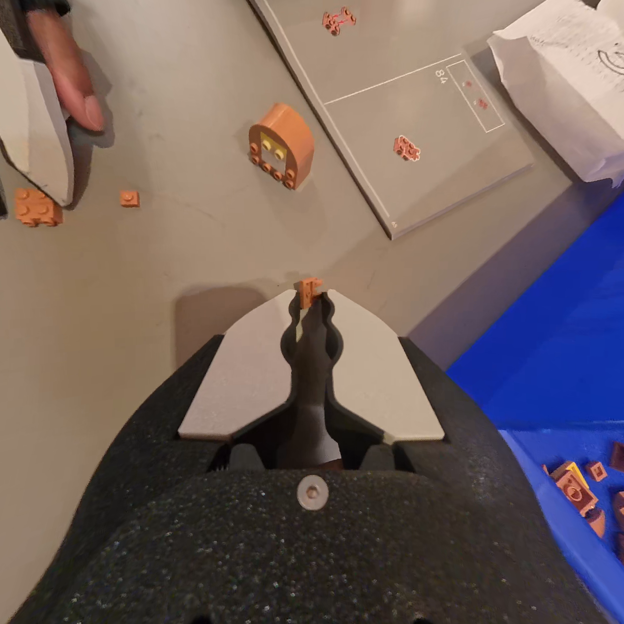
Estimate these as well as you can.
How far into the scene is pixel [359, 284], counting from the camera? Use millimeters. around 154 mm
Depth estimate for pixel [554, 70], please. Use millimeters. around 162 mm
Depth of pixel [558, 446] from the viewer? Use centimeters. around 15.5 cm
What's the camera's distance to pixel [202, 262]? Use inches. around 5.6 in
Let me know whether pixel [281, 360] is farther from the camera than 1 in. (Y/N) Y
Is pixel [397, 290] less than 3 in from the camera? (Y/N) N
